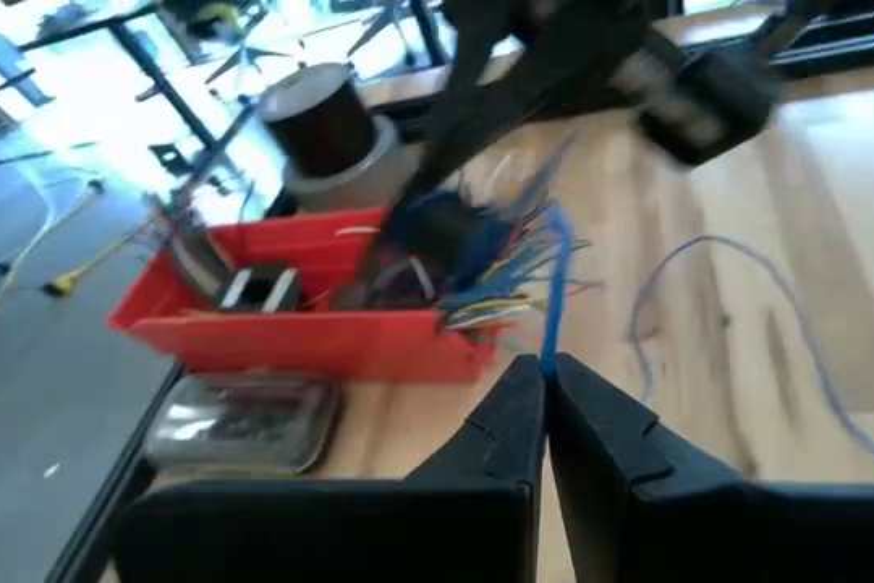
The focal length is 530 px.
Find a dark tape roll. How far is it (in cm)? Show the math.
Location: (316, 119)
Endpoints: (278, 142), (360, 100)
Span in pixels = sqrt((360 - 278)**2 + (142 - 100)**2) = 92 px
Physical span ~ 9.2 cm
Distance = focal length * physical span / span in pixels = 530 * 9.2 / 92 = 53.0 cm
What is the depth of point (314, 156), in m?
0.529
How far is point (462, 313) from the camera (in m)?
0.343
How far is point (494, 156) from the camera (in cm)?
56.7
